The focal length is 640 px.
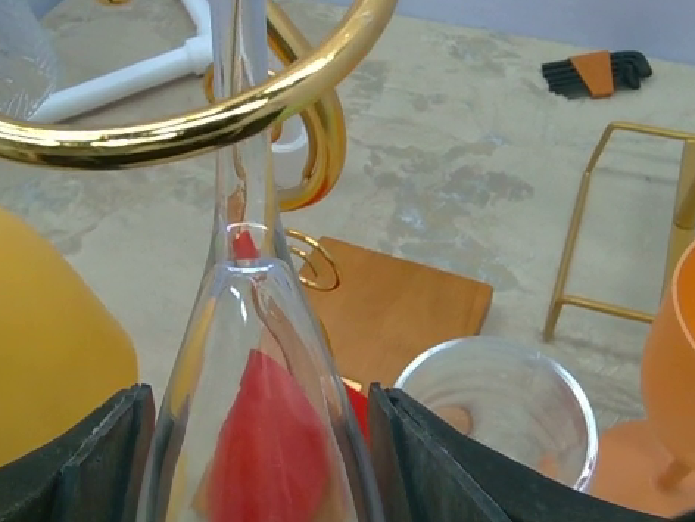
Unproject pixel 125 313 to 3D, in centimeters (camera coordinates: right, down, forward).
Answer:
(-15.8, 3.7, 44.1)

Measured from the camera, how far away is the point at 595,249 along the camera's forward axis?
442 mm

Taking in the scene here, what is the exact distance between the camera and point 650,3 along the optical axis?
532 millimetres

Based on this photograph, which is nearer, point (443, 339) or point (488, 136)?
point (443, 339)

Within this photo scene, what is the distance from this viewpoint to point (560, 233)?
45.3 cm

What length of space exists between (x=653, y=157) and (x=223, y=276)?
1.493ft

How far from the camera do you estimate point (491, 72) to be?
0.568 meters

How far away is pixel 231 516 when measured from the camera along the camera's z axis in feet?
0.356

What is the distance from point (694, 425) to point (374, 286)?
0.215 metres

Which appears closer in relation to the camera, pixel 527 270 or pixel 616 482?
pixel 616 482

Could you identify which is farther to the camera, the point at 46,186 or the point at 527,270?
the point at 46,186

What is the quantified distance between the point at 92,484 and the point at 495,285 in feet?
1.203

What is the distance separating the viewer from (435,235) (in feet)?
1.513

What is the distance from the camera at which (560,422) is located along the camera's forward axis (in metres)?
0.191

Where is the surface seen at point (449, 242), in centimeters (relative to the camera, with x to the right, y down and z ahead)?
(6.9, -1.3, 45.6)

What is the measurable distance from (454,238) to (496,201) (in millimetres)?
46

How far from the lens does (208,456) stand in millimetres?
110

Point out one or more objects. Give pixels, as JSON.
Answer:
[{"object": "clear wine glass", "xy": [261, 469]}]
